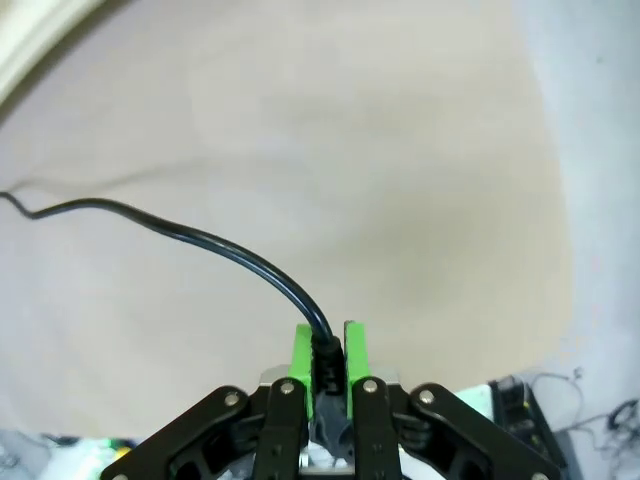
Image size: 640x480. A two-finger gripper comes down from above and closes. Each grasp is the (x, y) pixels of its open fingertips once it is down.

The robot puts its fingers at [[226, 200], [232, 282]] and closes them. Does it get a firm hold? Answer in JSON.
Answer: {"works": false, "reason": "off_balance"}

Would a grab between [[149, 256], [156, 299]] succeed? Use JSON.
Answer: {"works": false, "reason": "misses"}

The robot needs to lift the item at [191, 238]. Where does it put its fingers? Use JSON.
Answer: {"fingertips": [[144, 192], [148, 235]]}

